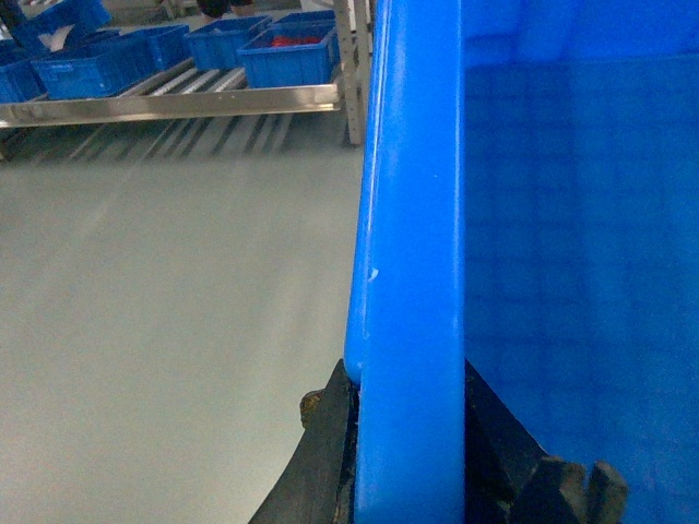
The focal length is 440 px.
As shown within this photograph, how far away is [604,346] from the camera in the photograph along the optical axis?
0.699 ft

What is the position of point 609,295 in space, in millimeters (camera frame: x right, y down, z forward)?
(124, 11, 221)

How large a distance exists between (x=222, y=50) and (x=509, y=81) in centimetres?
226.0

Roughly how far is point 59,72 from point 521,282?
7.744ft

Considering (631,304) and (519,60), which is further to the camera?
(519,60)

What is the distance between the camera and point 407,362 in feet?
0.224

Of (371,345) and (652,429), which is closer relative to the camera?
(371,345)

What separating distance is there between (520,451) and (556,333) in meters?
0.169

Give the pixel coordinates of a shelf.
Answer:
(174,105)

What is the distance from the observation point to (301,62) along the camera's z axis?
1.685 m

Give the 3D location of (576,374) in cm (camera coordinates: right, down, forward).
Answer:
(10.2, 4.9, 21.0)

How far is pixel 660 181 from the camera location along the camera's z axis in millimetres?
237

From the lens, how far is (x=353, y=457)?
2.67 inches

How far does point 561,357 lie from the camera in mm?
213

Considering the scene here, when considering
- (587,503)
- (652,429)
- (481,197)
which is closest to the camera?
(587,503)

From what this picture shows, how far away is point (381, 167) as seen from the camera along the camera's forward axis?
0.078m

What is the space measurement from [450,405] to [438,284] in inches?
0.73

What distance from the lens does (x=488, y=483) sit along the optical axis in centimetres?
6.7
